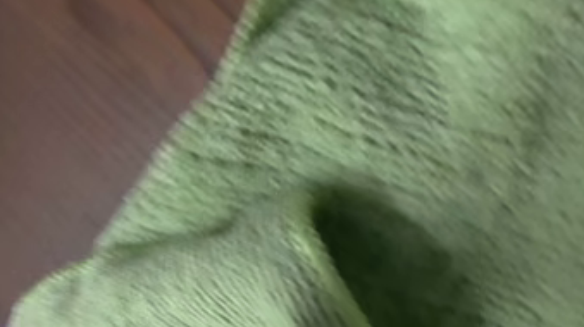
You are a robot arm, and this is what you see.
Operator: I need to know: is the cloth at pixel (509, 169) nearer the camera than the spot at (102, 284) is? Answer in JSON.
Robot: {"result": true}
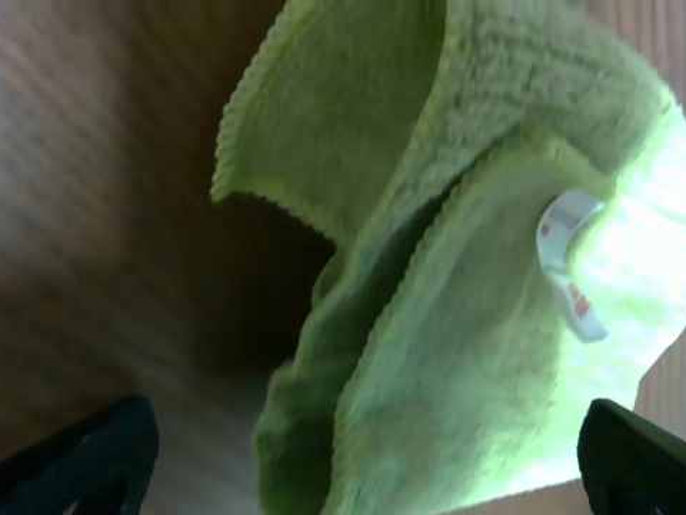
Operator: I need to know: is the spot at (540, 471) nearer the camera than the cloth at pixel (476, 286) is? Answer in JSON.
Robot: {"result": false}
